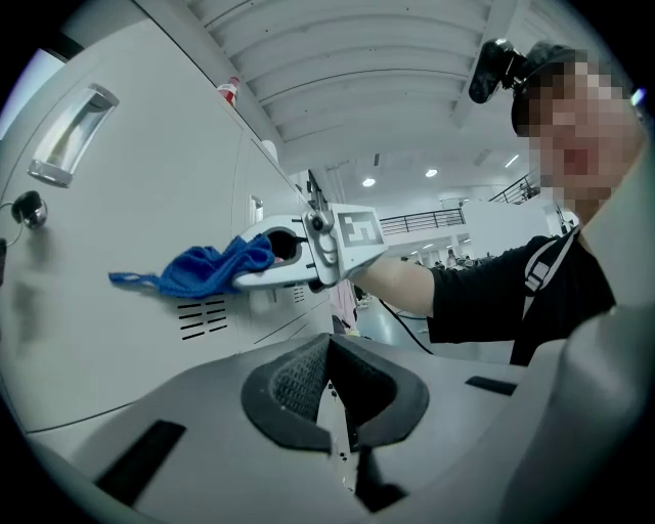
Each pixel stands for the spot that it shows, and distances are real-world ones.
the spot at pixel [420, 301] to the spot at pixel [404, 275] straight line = 66 mm
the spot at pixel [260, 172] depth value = 310 mm
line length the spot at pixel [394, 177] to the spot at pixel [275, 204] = 6011 mm
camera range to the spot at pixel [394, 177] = 4988 mm
